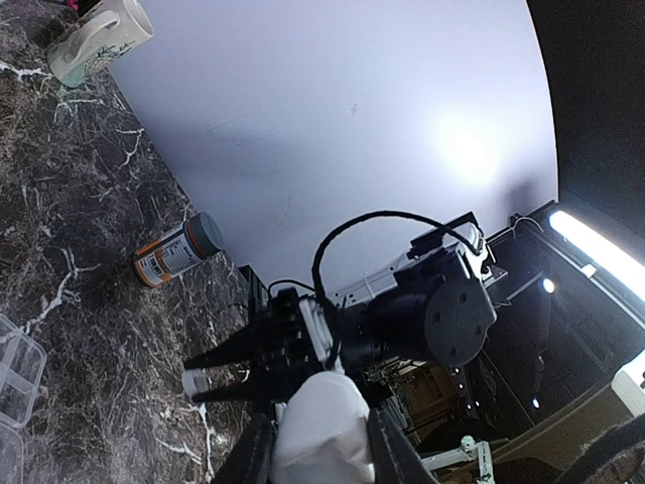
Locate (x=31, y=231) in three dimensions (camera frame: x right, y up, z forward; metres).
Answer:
(-0.253, 0.011, 0.239)

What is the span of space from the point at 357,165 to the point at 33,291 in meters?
0.683

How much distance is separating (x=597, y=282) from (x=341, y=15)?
0.810 m

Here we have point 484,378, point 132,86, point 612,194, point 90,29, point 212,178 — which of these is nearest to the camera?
point 90,29

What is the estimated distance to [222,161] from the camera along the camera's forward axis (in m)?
0.719

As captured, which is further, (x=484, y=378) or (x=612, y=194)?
(x=484, y=378)

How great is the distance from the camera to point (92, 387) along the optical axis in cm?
23.2

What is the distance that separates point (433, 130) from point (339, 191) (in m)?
0.270

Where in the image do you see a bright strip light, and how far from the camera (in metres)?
[595, 240], 0.638 metres

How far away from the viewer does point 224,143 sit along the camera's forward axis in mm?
701

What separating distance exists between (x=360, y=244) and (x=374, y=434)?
0.798 m

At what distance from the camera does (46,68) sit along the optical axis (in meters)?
0.324

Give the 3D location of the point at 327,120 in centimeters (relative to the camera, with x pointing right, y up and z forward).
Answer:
(2.9, 26.4, 71.4)

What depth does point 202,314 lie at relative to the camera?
49.8cm

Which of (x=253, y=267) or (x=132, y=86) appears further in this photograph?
(x=253, y=267)

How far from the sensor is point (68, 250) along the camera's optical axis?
280 millimetres

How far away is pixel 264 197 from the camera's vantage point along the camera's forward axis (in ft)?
2.551

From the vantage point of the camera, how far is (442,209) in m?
0.865
